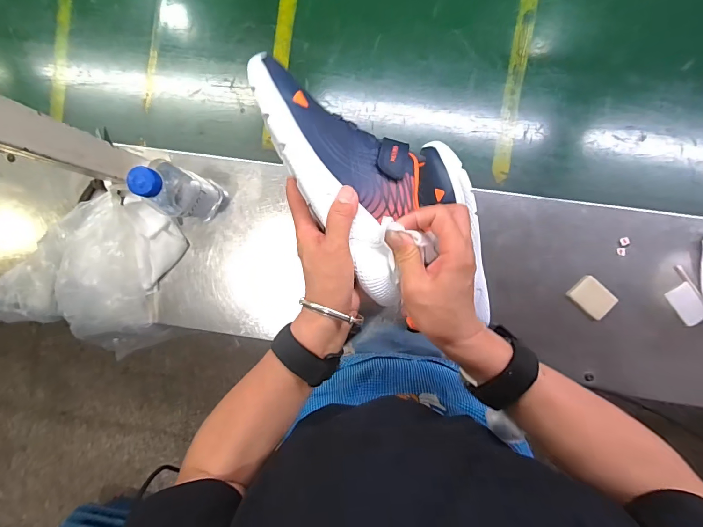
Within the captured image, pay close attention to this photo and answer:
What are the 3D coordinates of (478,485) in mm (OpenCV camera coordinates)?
(83, 146, 239)

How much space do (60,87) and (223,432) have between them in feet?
1.982

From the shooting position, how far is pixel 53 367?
48.41 inches

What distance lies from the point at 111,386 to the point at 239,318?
1.019m

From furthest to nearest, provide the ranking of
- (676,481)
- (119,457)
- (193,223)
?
(119,457)
(193,223)
(676,481)

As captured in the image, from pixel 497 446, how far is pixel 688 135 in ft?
1.837

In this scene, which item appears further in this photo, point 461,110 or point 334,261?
point 461,110

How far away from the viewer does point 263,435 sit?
298 mm

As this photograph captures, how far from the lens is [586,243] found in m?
0.540

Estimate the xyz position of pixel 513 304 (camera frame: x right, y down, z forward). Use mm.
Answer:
(231, 60, 535)

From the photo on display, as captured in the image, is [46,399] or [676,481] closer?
[676,481]

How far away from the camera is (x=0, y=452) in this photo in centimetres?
124.4

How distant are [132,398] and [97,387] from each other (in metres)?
0.139

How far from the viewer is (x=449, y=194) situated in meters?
0.443

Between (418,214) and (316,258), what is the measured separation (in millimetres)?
90

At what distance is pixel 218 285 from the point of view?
0.545 metres

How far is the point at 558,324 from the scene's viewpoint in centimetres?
54.5

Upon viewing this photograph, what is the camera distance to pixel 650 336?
538mm

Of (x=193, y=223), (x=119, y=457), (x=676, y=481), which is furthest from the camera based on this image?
(x=119, y=457)

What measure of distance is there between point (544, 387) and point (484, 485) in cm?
9.2

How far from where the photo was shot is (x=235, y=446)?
0.286 metres

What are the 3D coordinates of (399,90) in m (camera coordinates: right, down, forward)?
(0.070, -0.259, 0.558)
